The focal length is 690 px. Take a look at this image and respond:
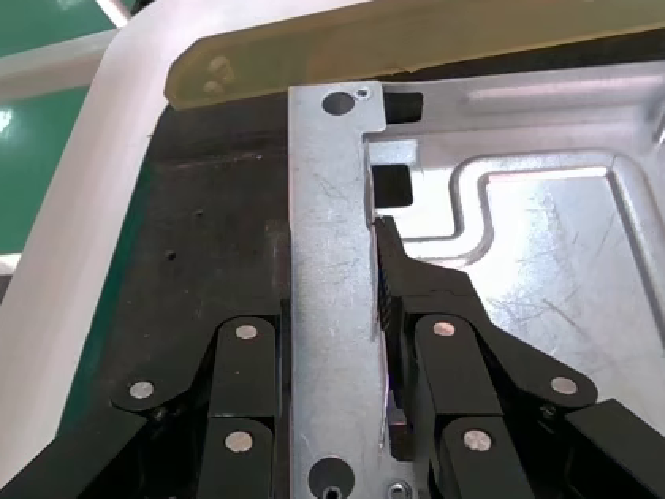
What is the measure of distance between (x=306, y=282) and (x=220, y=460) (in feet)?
0.214

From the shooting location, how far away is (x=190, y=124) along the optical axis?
0.957 feet

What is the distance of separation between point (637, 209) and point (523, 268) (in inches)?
1.51

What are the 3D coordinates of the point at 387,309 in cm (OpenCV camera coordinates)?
(1.1, 1.2, 14.1)

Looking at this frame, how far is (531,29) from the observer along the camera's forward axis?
0.819 feet

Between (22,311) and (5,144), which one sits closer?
(22,311)

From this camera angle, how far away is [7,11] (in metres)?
0.941

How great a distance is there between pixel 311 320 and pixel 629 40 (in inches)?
6.33

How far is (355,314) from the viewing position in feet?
0.486

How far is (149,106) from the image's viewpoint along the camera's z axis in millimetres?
314

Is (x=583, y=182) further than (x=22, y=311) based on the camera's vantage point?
No

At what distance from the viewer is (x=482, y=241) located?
200mm

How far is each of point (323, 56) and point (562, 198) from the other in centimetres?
12.2

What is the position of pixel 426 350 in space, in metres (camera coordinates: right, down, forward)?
(0.016, 0.017, 0.117)

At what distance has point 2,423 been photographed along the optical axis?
0.857 feet

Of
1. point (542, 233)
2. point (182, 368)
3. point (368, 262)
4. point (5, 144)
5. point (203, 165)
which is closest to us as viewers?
point (182, 368)

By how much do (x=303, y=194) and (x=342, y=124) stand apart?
0.025 meters

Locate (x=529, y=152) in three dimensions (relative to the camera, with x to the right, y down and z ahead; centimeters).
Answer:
(6.0, -3.0, 21.4)

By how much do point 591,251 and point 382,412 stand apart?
0.307 ft

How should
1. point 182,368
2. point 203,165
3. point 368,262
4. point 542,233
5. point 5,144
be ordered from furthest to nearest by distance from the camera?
1. point 5,144
2. point 203,165
3. point 542,233
4. point 368,262
5. point 182,368

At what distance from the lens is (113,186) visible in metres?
0.299

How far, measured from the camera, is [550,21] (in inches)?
9.78

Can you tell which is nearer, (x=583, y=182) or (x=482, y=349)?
(x=482, y=349)
